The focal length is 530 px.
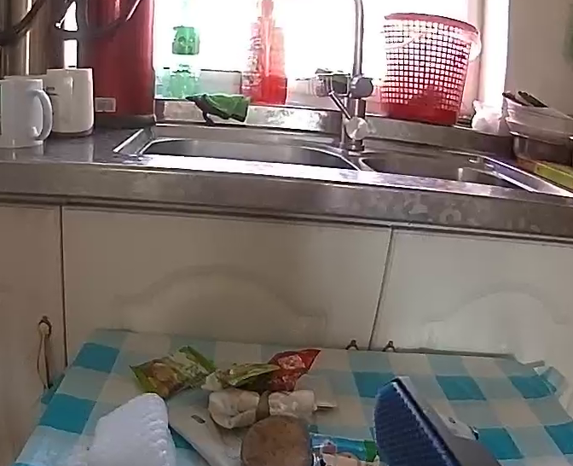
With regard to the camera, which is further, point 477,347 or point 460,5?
point 460,5

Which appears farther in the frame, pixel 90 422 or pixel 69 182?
pixel 69 182

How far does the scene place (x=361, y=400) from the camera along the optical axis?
55.2cm

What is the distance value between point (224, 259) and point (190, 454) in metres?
0.252

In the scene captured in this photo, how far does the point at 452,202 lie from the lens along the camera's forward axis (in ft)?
1.994

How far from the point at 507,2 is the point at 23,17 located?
105.4 centimetres

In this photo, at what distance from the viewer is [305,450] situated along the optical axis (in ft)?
1.314

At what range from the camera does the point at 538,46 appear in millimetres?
1112

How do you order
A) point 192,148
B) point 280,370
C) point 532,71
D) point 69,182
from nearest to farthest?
point 280,370
point 69,182
point 192,148
point 532,71

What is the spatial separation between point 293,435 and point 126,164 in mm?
337

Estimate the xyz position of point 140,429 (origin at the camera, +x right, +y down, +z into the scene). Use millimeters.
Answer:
(-106, 150, 364)

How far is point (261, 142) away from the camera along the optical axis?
0.973 m

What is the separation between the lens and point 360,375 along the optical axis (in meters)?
0.608

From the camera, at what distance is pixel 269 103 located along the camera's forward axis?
1.121 meters

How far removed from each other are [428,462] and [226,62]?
1.174 meters

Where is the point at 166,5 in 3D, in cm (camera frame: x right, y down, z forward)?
(-24.9, -51.5, 107.8)

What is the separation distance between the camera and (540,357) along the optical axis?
72.4 cm

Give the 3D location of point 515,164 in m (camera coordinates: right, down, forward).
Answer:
(0.488, -0.141, 1.021)

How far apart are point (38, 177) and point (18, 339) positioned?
235 mm

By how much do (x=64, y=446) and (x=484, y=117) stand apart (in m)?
1.113

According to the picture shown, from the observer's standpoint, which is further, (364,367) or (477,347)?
(477,347)

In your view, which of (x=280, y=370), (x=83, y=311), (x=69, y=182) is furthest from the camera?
(x=83, y=311)

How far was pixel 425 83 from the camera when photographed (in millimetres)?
1067
